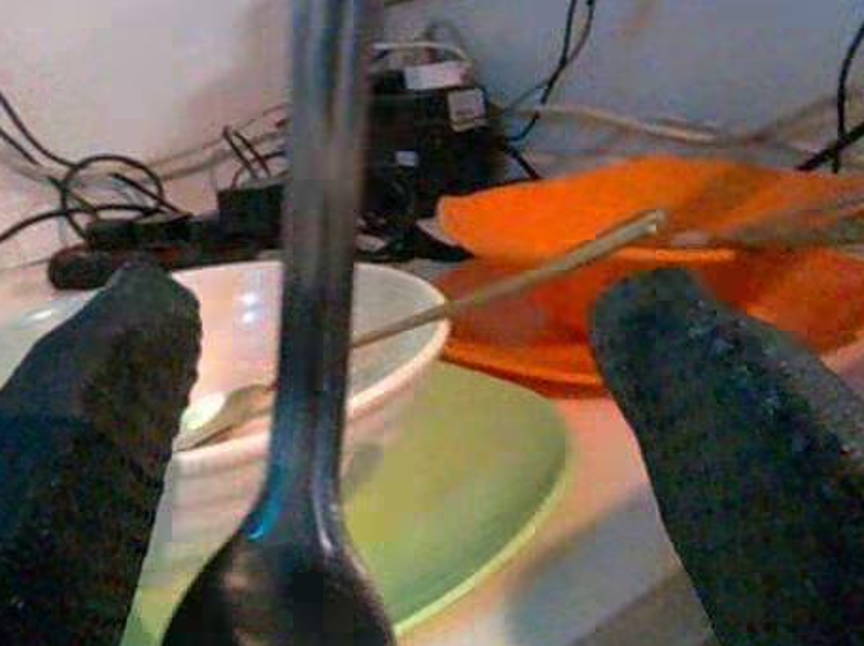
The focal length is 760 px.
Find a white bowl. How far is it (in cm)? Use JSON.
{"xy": [212, 484], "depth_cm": 16.5}
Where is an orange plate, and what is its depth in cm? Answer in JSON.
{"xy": [473, 220], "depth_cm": 40.7}
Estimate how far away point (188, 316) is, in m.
0.100
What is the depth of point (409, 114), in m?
0.648
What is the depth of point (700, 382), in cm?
7.9
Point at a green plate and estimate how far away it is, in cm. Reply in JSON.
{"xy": [460, 493], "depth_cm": 24.0}
